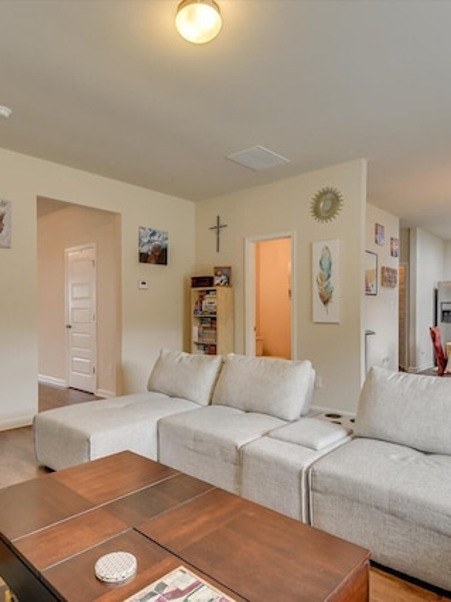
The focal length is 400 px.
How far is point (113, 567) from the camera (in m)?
1.153
